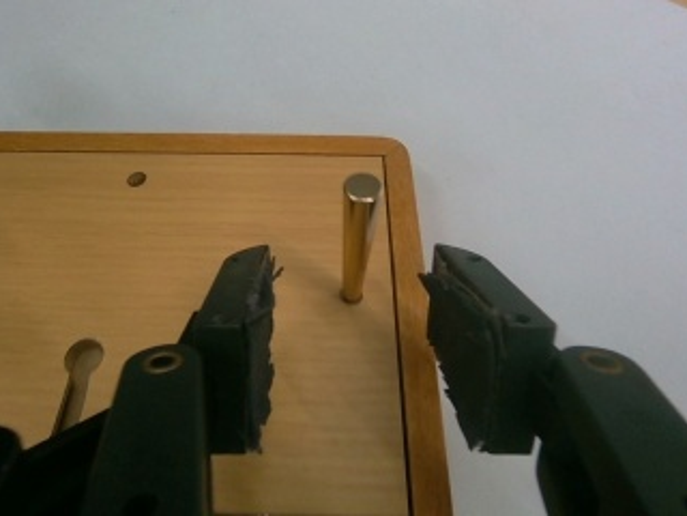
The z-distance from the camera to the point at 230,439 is 6.6 centimeters.
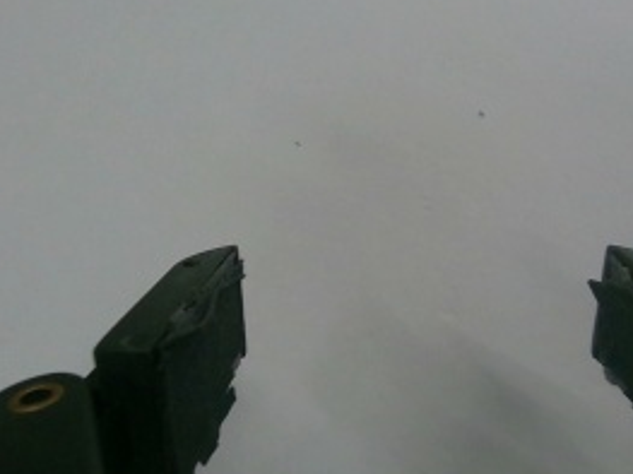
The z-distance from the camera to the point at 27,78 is 18.9 centimeters.
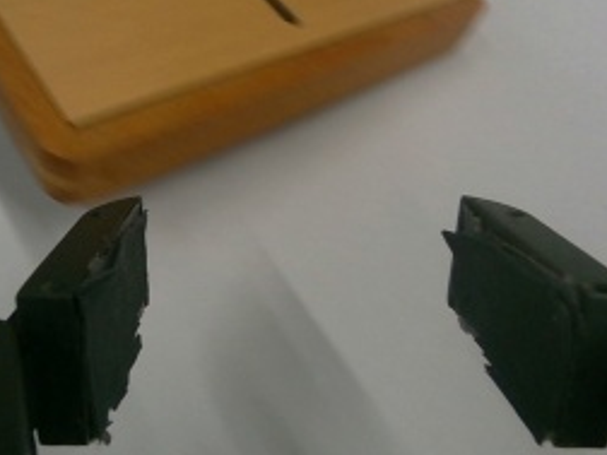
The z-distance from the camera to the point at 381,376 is 14.3 centimeters.
